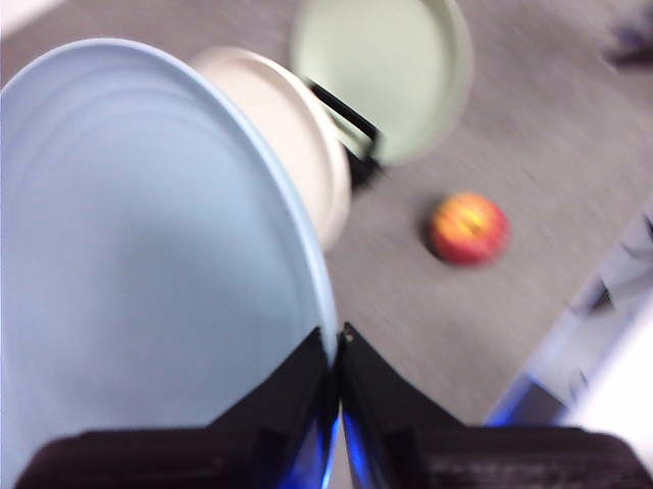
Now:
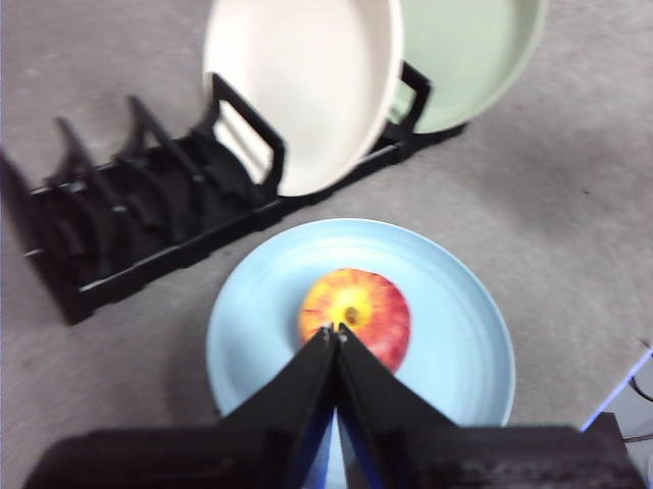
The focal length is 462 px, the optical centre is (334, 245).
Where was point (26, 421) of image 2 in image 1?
hidden
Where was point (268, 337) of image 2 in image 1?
hidden
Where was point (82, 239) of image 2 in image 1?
hidden
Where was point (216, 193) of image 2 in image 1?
hidden
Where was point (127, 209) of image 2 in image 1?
hidden
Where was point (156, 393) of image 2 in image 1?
hidden
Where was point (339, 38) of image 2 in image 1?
[296, 140]
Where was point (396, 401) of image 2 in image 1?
on the gripper
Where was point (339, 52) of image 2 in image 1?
[299, 151]
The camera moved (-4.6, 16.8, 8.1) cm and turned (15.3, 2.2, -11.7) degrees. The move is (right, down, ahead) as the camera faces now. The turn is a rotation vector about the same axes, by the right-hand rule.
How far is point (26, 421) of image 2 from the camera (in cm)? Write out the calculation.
Match in image 1: hidden, so can't triangulate
Estimated depth: about 27.5 cm
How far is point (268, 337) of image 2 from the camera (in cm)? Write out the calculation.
Match in image 1: hidden, so can't triangulate
Estimated depth: about 31.7 cm
